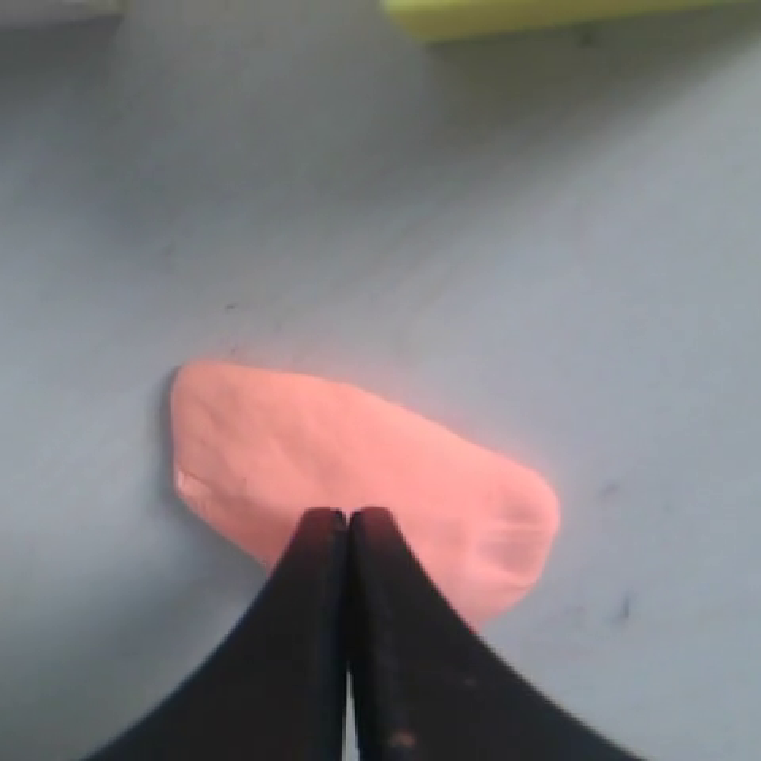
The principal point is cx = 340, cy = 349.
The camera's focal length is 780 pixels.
[request] Assuming camera axes x right, y down, z forward, what's the position vector of the clay with respect to the gripper fingertips, in centimeters?
[reply] (-1.4, -1.7, 1.6)
